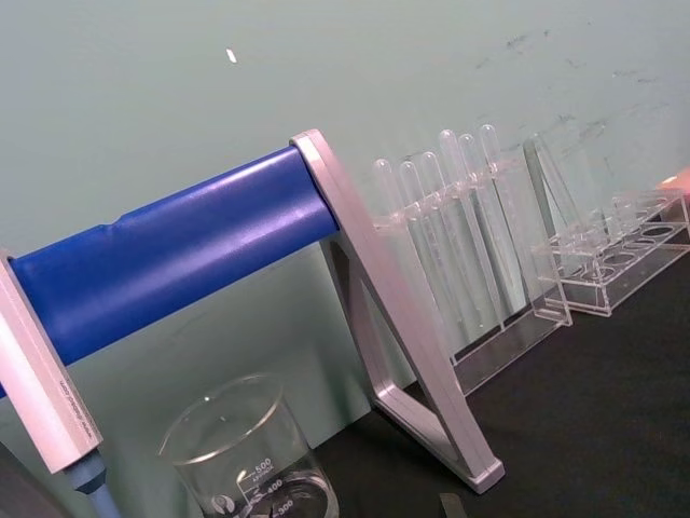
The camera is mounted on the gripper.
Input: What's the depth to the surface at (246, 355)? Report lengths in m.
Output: 0.445 m
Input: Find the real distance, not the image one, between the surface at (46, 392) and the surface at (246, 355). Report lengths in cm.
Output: 24.4 cm
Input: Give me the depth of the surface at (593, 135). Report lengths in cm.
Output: 62.8 cm
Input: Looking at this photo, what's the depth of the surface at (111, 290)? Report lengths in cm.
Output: 24.6 cm
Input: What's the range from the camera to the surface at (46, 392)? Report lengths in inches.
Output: 8.2 in
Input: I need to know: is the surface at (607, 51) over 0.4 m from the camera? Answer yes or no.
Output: yes
